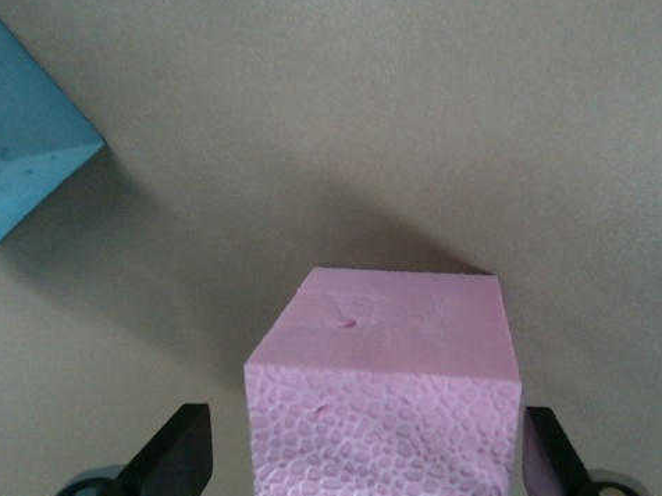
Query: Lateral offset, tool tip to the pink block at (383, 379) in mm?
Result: right by 7 millimetres
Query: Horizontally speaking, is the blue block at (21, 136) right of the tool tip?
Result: no
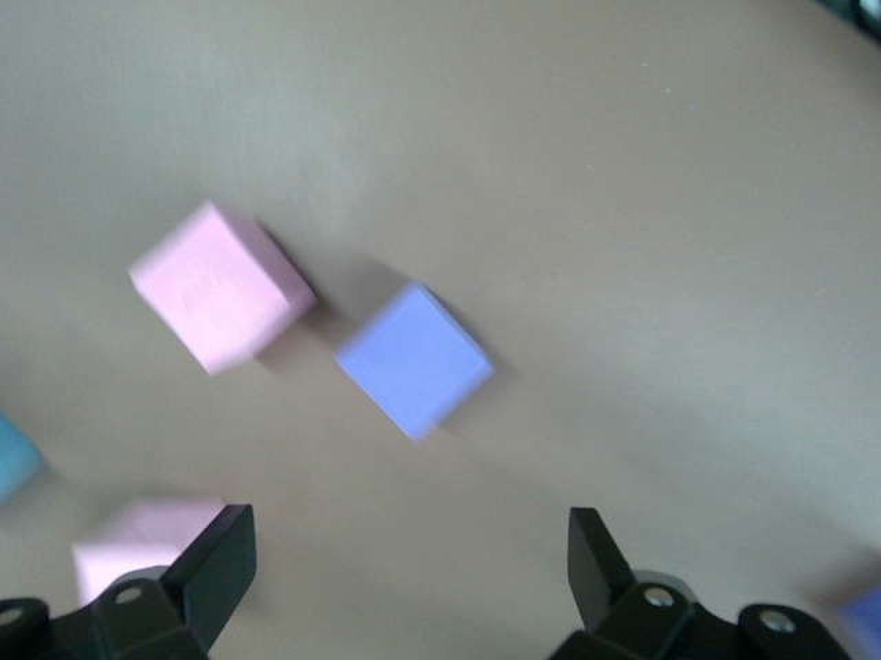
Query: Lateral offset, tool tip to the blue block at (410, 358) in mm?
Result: left by 8 millimetres
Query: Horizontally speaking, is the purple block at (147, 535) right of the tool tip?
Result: no
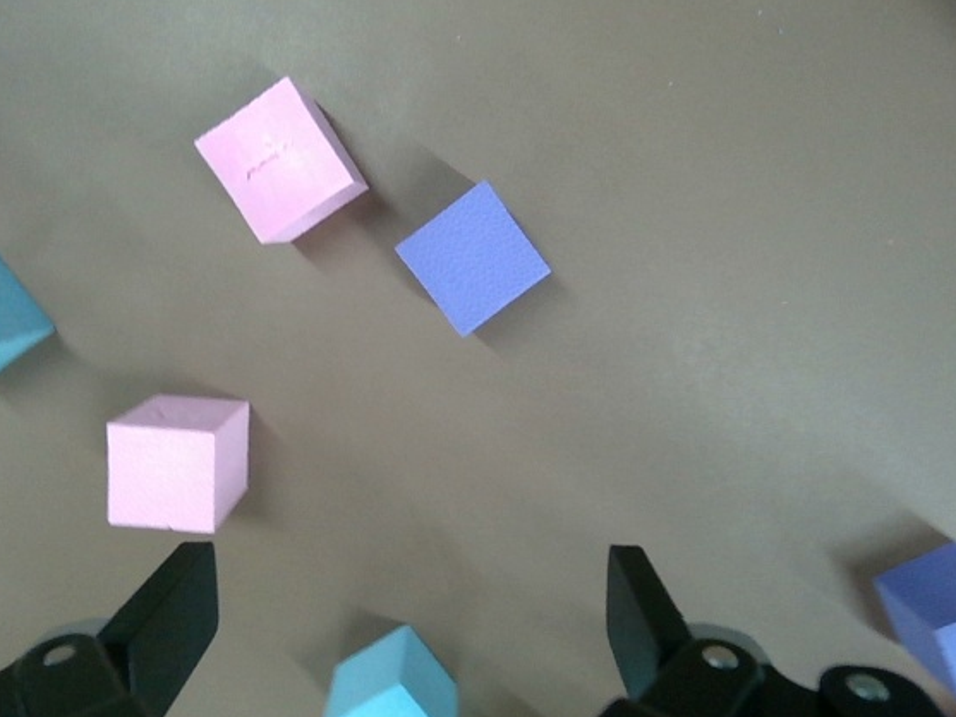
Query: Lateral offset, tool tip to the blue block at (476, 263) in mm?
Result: right by 22 millimetres
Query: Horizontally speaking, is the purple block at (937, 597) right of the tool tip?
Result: yes
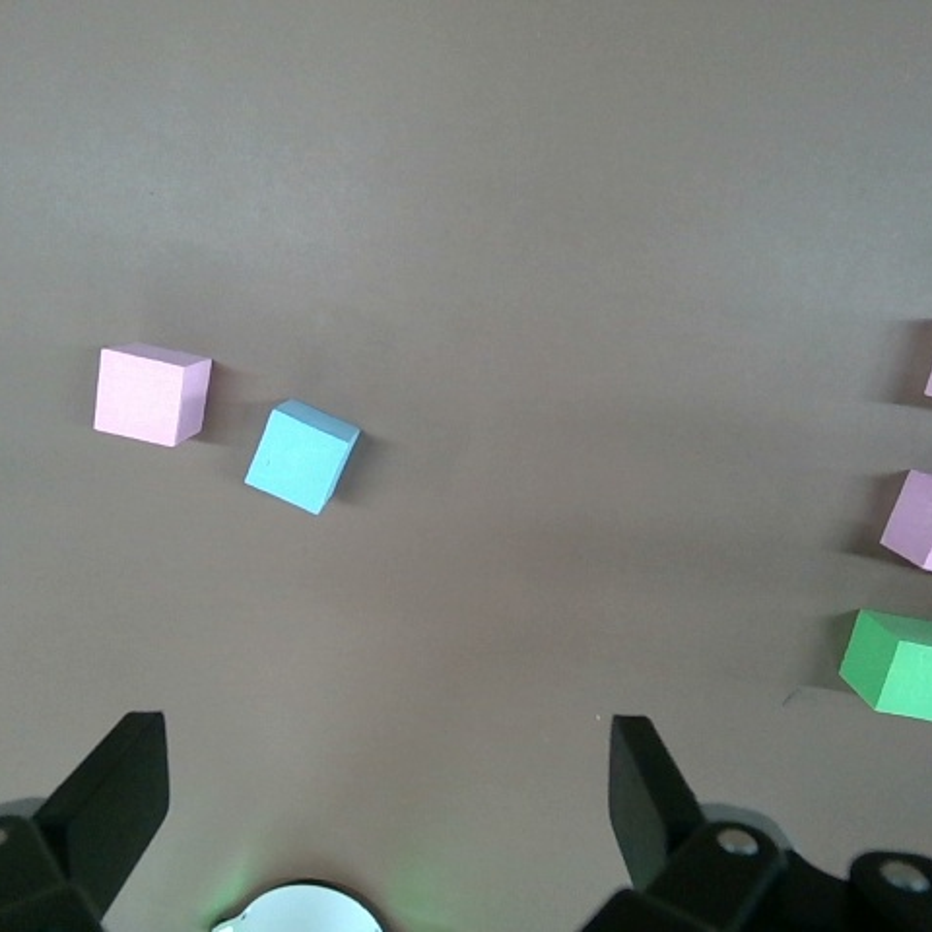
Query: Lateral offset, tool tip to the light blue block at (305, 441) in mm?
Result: left by 83 millimetres
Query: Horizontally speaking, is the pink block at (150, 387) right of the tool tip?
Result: no
